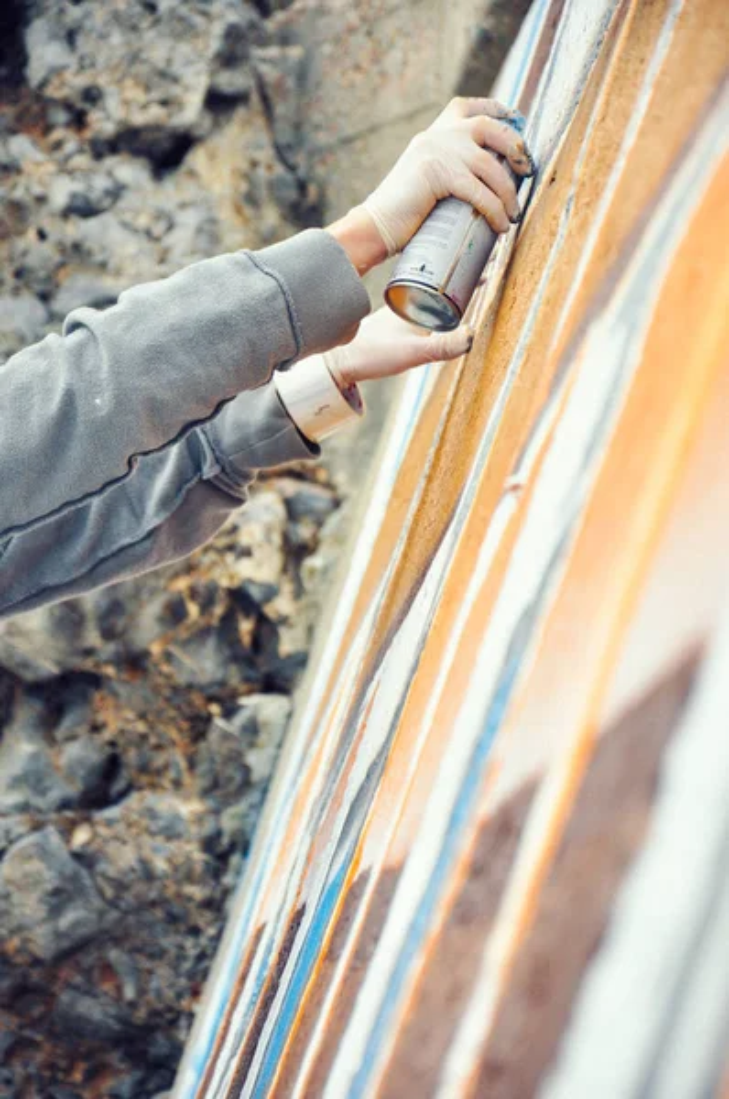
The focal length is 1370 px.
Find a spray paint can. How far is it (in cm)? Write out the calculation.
Pixel: (444, 264)
Edge pixels: (411, 321), (521, 116)
Size in pixels = sqrt((521 - 411)^2 + (321 - 116)^2) = 233 px
Physical size: about 17.0 cm
Depth = focal length * physical size / size in pixels = 1370 * 17.0 / 233 = 100.0 cm
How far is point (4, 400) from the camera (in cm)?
100.5
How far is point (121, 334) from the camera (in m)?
1.000
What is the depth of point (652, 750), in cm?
62.8
